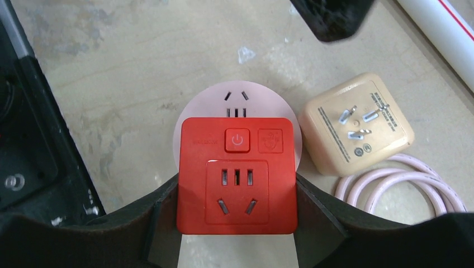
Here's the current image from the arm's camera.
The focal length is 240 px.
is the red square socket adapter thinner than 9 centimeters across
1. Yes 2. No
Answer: 1.
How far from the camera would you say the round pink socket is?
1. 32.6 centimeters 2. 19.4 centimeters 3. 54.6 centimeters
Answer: 2.
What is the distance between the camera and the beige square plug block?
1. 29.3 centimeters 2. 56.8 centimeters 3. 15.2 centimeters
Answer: 3.
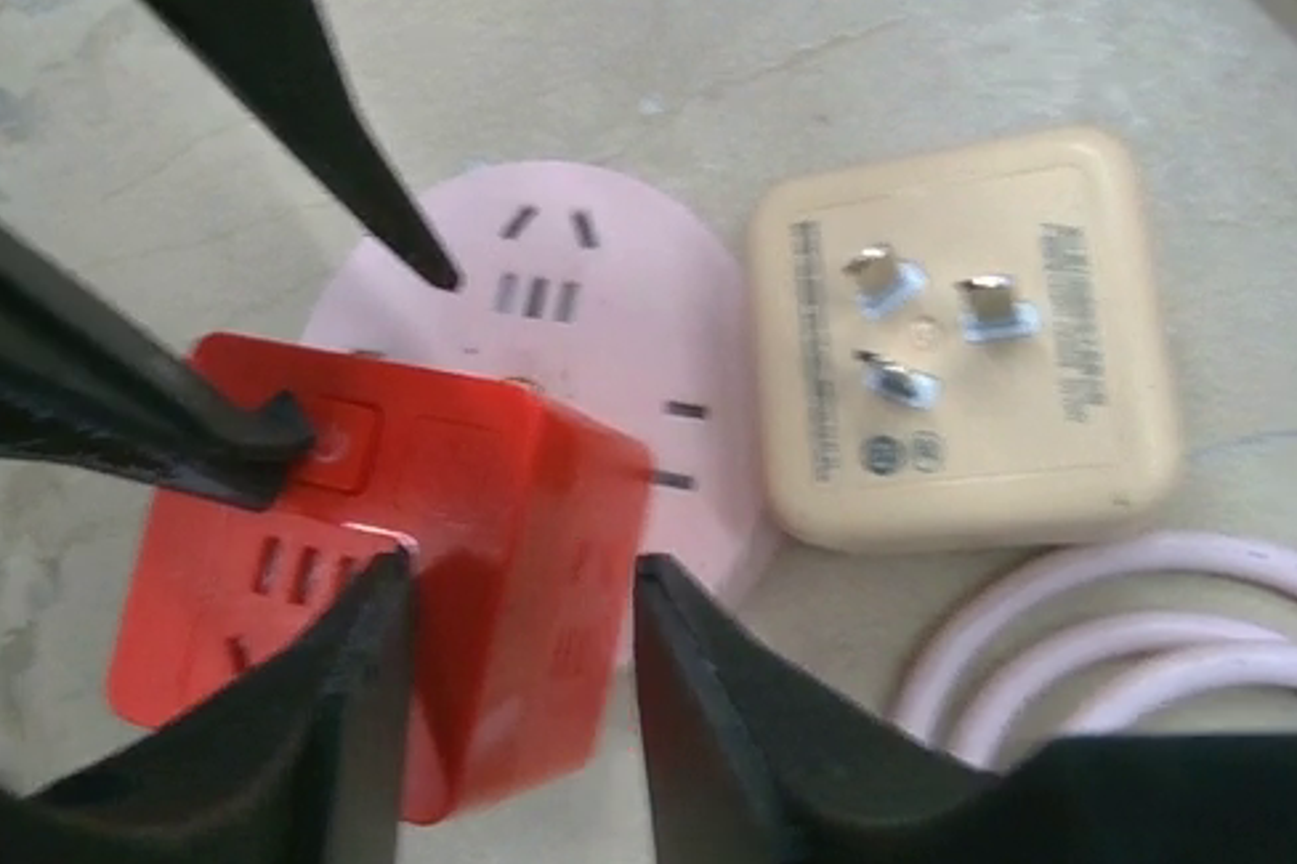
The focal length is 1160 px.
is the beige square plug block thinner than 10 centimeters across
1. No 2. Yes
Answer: 2.
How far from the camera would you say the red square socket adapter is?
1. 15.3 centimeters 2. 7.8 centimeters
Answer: 1.
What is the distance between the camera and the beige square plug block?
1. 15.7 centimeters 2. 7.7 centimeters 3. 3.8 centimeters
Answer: 1.
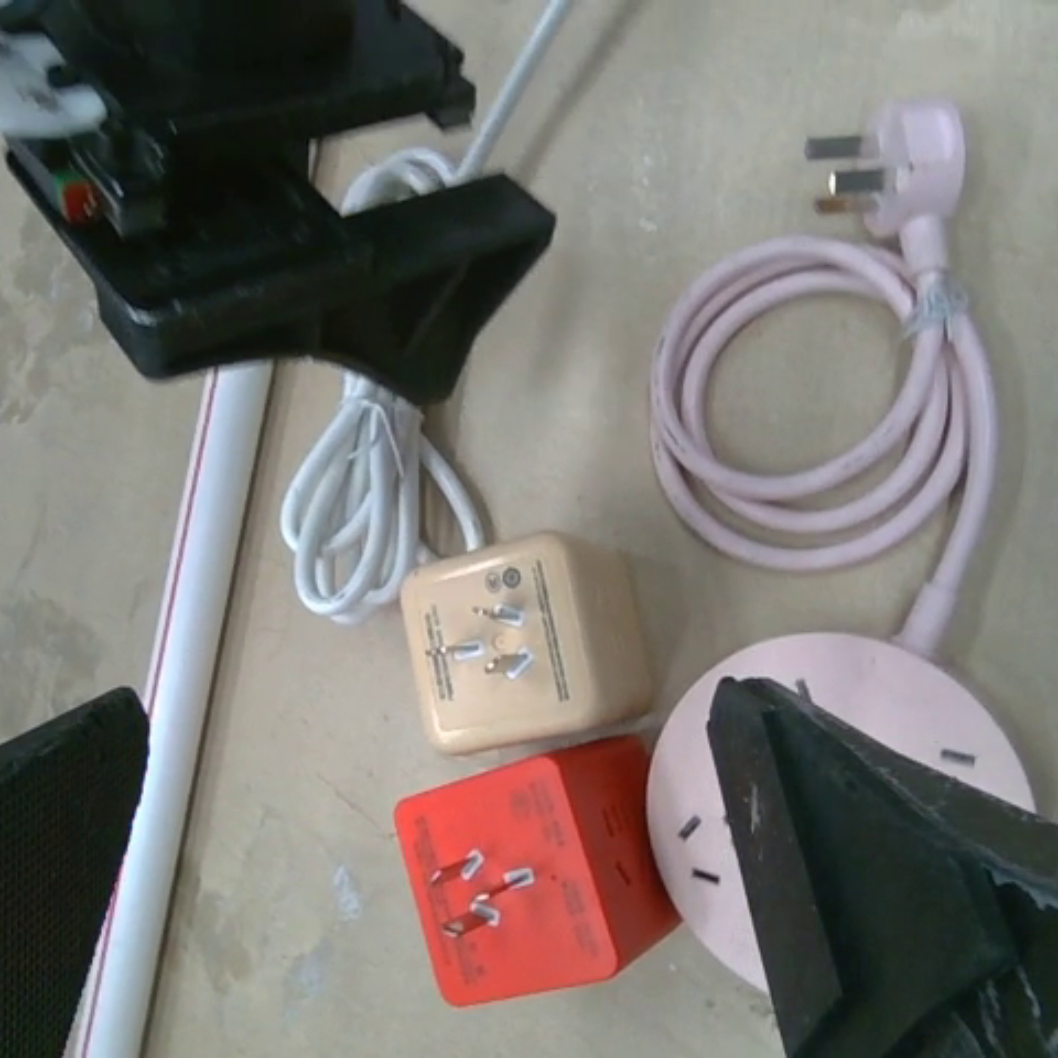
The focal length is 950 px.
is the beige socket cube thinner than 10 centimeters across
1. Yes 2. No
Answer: 1.
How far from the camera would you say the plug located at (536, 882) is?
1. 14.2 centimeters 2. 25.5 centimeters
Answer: 2.
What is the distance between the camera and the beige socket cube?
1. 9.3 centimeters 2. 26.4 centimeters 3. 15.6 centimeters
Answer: 2.
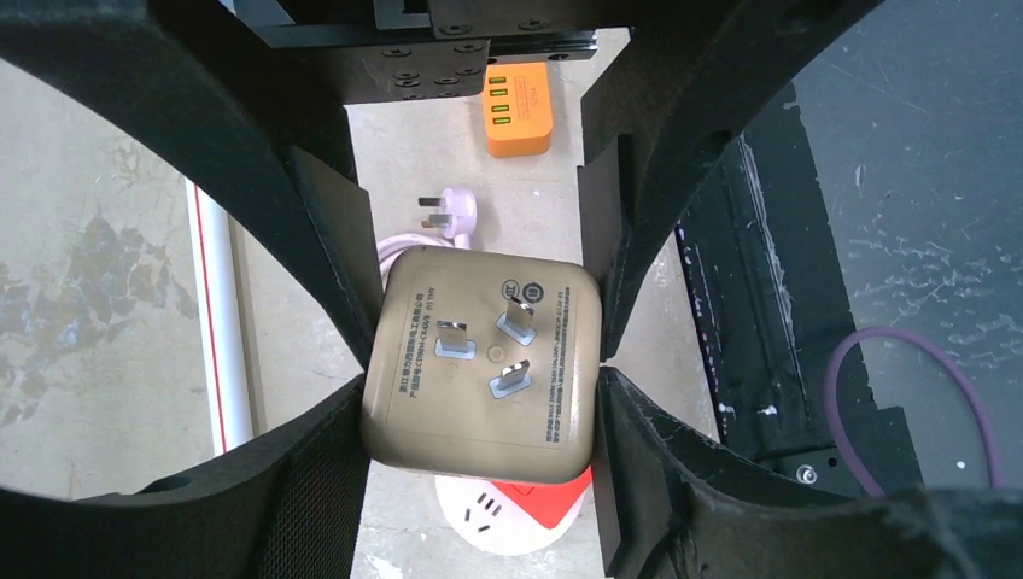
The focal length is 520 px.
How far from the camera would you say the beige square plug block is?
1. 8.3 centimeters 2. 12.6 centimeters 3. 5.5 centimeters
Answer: 2.
